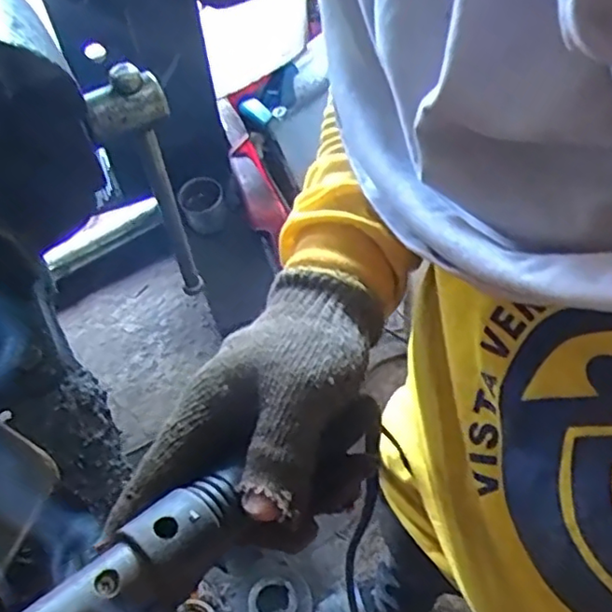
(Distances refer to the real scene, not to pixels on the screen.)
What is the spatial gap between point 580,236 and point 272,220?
3.679ft

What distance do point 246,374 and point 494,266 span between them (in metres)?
0.13

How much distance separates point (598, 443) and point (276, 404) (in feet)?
0.41

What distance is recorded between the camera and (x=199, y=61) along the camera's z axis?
1.23 m

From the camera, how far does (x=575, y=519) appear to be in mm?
252

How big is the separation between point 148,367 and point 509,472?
1.20m

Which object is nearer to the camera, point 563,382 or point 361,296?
point 563,382

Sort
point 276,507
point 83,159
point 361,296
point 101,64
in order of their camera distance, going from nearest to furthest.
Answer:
point 276,507
point 361,296
point 83,159
point 101,64

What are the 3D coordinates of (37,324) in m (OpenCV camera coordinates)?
(-0.180, 0.012, 0.425)

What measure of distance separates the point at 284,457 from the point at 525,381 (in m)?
0.10

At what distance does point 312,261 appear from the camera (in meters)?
0.33

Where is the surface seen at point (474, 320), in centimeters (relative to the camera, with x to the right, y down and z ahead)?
(7.3, 0.6, 27.6)

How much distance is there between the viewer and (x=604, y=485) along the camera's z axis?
0.24 m

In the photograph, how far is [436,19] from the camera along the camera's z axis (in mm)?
217

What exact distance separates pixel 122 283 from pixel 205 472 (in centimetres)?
127.1

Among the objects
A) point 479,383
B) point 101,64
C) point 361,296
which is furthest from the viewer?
point 101,64

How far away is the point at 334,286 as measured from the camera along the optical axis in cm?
31.5

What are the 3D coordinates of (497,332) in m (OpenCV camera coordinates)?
(0.079, 0.011, 0.260)

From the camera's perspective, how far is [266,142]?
3.950ft

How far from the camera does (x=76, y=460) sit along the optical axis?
1.219 ft

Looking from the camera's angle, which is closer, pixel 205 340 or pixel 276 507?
pixel 276 507

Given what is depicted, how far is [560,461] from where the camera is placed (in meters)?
0.25

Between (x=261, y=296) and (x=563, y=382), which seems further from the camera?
(x=261, y=296)
